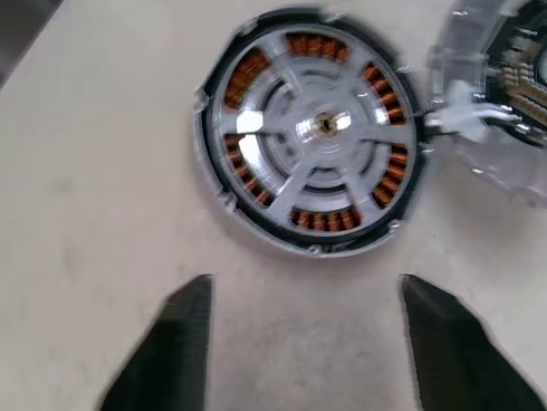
Would you say pixel (171, 349) is behind pixel (269, 365), depth-wise, from the camera's view? Answer yes or no. Answer: no
depth from camera for pixel (461, 89)
Report lengths in cm. Answer: 15.1 centimetres
Say whether pixel (120, 113) is located less than 34 centimetres from the camera that shot this. Answer yes or no. Answer: yes
Distance between pixel (267, 403) and pixel (461, 89) please
Report lengths in cm. Answer: 12.9 centimetres
